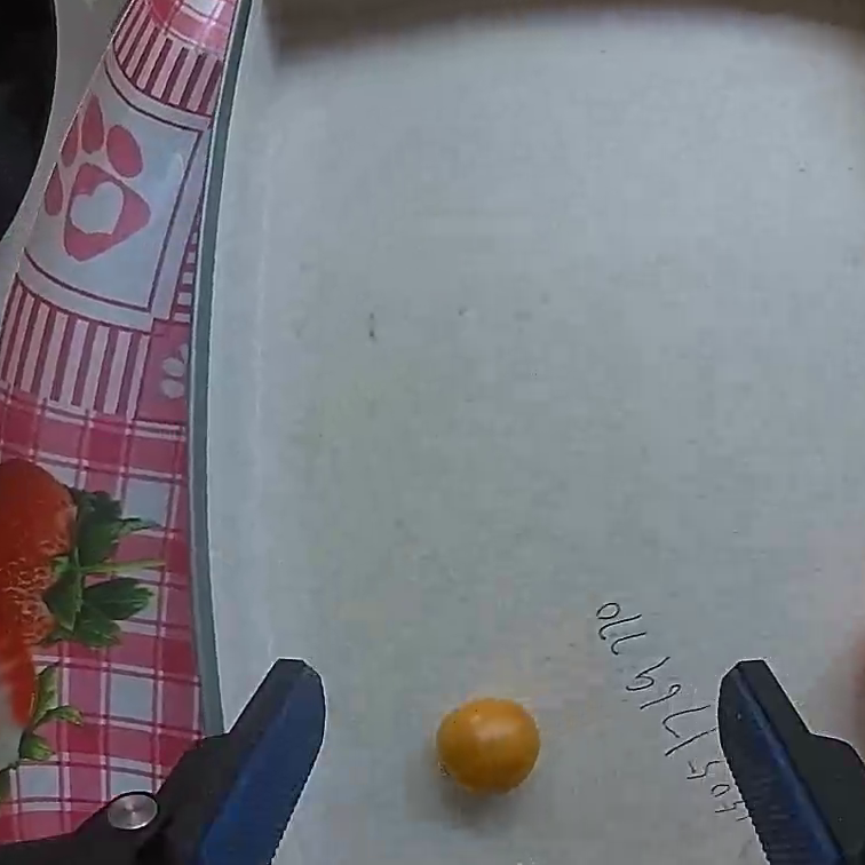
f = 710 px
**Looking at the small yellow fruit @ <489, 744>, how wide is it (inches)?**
0.9 in

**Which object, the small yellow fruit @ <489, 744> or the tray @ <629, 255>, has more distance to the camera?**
the tray

